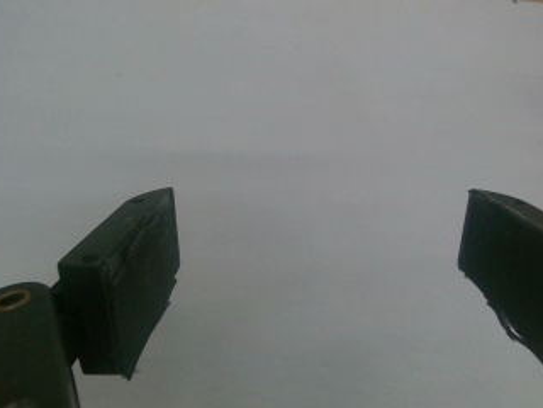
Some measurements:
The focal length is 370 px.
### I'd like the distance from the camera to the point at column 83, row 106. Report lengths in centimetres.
18.0 centimetres

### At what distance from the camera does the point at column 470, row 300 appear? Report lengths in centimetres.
15.0 centimetres

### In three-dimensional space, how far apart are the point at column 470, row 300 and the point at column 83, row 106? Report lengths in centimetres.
19.7 centimetres

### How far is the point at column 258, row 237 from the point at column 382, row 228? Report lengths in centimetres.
5.7 centimetres

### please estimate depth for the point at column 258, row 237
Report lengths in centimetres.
15.3 centimetres

